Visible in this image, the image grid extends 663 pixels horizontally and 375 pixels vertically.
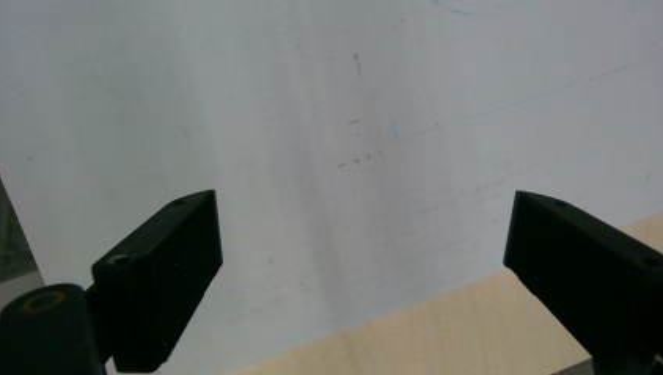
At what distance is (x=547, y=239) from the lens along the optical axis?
8.3 centimetres

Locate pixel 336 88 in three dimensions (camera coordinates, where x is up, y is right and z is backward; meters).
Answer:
(0.068, 0.004, -0.235)

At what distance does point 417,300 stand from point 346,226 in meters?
0.079

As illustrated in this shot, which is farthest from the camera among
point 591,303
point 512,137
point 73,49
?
point 512,137

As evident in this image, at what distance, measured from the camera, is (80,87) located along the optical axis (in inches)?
8.32

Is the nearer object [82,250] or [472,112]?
[82,250]

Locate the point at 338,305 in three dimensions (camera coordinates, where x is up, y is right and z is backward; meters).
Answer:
(-0.085, 0.005, -0.246)

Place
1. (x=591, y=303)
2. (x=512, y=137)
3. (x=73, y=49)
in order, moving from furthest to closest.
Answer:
1. (x=512, y=137)
2. (x=73, y=49)
3. (x=591, y=303)

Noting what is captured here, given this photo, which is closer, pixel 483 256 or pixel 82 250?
pixel 82 250

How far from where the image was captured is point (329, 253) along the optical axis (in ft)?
0.795

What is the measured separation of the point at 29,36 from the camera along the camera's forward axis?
8.08 inches

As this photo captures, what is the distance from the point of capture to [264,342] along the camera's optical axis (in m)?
0.240

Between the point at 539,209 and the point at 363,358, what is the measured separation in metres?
0.210

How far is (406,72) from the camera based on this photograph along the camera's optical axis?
0.241 m

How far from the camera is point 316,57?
9.11 inches

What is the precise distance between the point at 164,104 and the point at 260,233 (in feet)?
0.343

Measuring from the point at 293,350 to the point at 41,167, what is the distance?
204 millimetres

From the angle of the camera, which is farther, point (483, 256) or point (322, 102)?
point (483, 256)

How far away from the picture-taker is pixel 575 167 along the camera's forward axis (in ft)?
0.872

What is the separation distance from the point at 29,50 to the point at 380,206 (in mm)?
242

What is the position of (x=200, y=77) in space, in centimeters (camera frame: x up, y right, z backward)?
(7.2, -8.5, -22.2)

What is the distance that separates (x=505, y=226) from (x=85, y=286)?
29.7 cm

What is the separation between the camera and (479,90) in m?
0.250
